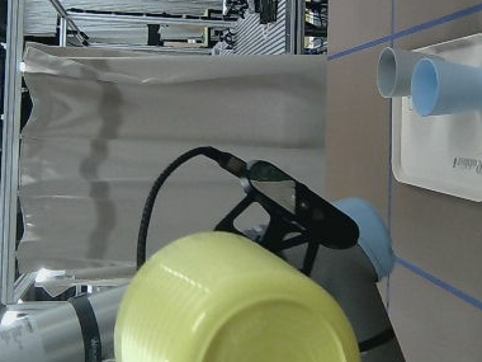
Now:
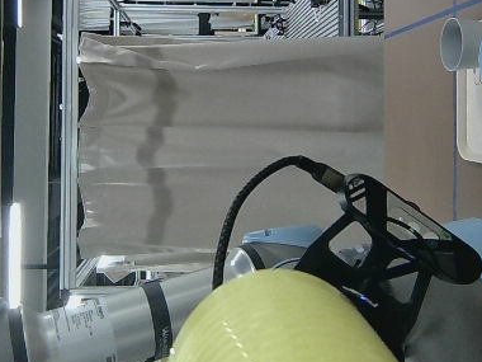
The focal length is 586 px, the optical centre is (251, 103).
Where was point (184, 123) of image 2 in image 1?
[130, 136]
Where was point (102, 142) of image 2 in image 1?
[44, 154]
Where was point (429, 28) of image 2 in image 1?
[369, 53]
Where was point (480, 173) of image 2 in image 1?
[412, 194]
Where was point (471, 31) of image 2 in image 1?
[404, 61]
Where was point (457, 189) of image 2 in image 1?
[391, 209]
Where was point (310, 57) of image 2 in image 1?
[256, 74]
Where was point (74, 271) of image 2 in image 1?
[11, 285]
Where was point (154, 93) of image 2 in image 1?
[99, 105]
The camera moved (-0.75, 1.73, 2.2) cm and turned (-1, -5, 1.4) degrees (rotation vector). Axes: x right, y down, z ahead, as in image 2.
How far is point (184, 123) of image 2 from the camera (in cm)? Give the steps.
In image 1: (130, 136)
Lens distortion: small
Corrected for the turn = (130, 136) rotated by (1, 5, -1.4) degrees = (183, 128)
Disparity in y = 128 - 123 = 5 px, too small to triangulate
Depth: about 199.3 cm
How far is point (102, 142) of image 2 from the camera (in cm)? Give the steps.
In image 1: (44, 154)
Lens distortion: small
Corrected for the turn = (44, 154) rotated by (1, 5, -1.4) degrees = (101, 147)
Disparity in y = 147 - 142 = 5 px, too small to triangulate
Depth: about 194.7 cm
